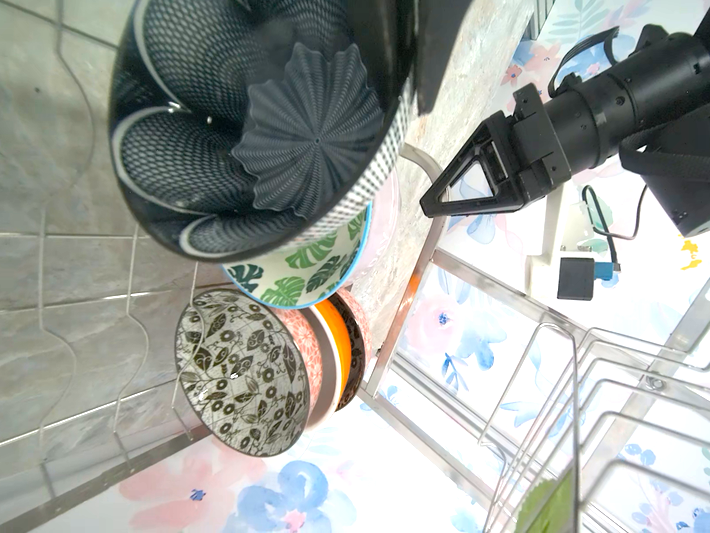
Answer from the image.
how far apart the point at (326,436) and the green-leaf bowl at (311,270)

354 millimetres

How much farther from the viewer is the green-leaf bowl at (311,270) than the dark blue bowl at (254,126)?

33 millimetres

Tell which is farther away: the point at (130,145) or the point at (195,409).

the point at (195,409)

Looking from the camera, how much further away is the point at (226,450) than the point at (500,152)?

169 millimetres

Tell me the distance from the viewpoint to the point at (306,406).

213 millimetres

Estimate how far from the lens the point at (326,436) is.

448 millimetres

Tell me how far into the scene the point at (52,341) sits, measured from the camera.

236 millimetres

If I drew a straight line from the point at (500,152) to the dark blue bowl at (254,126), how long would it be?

166 millimetres

